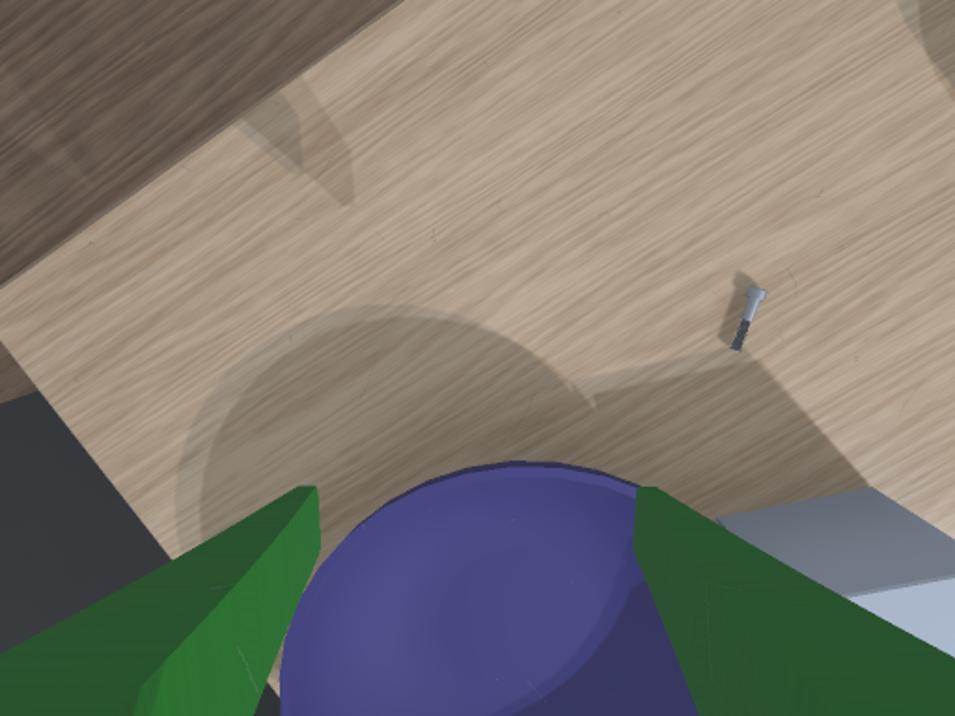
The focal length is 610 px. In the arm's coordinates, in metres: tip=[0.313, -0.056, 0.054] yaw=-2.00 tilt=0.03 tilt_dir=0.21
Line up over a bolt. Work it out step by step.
Bolt: at (748, 316)
Where the gripper would land: (481, 408)
Error right in the picture ~ 0.088 m
Error up in the picture ~ 0.035 m
Picture right, in the arm's axes = (cos(yaw), sin(yaw)) = (cos(-2.00), sin(-2.00)) = (-0.416, -0.909)
Picture up, in the arm's axes = (-sin(yaw), cos(yaw)) = (0.909, -0.416)
Move = error right * picture right + error up * picture up = 0.088 * (-0.416, -0.909) + 0.035 * (0.909, -0.416) = (-0.005, -0.095) m
Target = tip + move = (0.313, -0.056) + (-0.005, -0.095) = (0.308, -0.151) m
Length of the move = sqrt((-0.005)**2 + (-0.095)**2) = 0.095 m
Lined up to begin with (within 0.02 m)? 0.095 >= 0.02, so no
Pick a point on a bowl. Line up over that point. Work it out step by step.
Bowl: at (487, 605)
Where the gripper would land: (481, 408)
Error right in the picture ~ 0.003 m
Error up in the picture ~ -0.073 m
Picture right, in the arm's axes = (cos(yaw), sin(yaw)) = (cos(-2.00), sin(-2.00)) = (-0.416, -0.909)
Picture up, in the arm's axes = (-sin(yaw), cos(yaw)) = (0.909, -0.416)
Move = error right * picture right + error up * picture up = 0.003 * (-0.416, -0.909) + (-0.073) * (0.909, -0.416) = (-0.068, 0.028) m
Target = tip + move = (0.313, -0.056) + (-0.068, 0.028) = (0.245, -0.028) m
Length of the move = sqrt((-0.068)**2 + 0.028**2) = 0.074 m
Lined up to begin with (within 0.02 m)? 0.074 >= 0.02, so no
